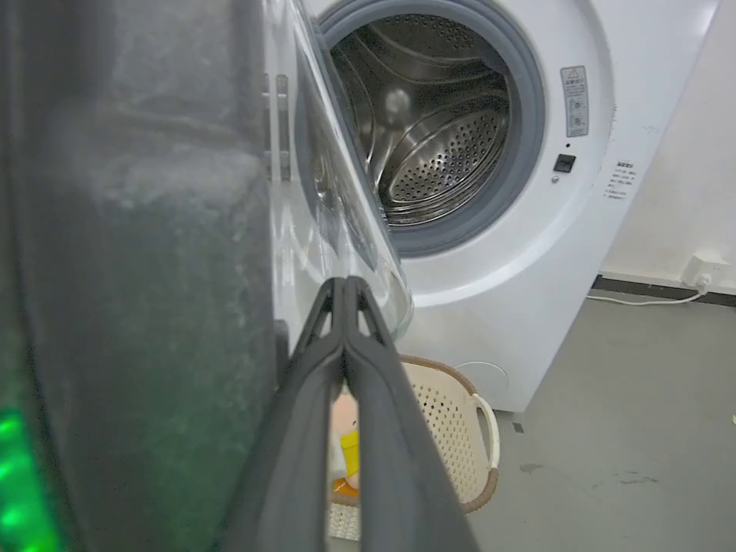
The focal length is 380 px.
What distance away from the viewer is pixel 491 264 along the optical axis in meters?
0.560

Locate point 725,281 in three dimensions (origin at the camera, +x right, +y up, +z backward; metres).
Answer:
(1.094, -0.018, -1.140)

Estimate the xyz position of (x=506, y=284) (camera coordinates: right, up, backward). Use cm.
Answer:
(20.2, -1.3, -55.8)

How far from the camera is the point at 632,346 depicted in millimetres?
966

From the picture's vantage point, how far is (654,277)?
3.749ft

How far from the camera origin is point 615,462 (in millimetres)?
680

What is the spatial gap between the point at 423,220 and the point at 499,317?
0.194 m

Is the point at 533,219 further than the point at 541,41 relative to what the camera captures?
Yes

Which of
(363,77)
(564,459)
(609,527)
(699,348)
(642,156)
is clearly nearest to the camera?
(642,156)

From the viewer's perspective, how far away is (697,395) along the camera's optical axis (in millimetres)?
839

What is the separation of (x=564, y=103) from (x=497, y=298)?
0.276 meters

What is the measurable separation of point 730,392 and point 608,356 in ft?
0.881

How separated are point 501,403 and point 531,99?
517mm

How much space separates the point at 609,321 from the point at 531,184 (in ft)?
2.459

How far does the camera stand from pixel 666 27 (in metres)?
0.383

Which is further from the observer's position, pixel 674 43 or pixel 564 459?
pixel 564 459

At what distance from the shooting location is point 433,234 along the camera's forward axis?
21.67 inches

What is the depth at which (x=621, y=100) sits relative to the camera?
1.382ft

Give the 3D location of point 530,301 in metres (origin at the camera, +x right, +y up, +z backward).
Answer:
(0.244, -0.039, -0.571)

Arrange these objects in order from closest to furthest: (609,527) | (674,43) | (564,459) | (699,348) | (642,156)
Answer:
(674,43), (642,156), (609,527), (564,459), (699,348)

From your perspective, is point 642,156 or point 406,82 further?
point 406,82

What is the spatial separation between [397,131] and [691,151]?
0.777 meters

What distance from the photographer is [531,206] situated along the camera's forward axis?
51.4cm
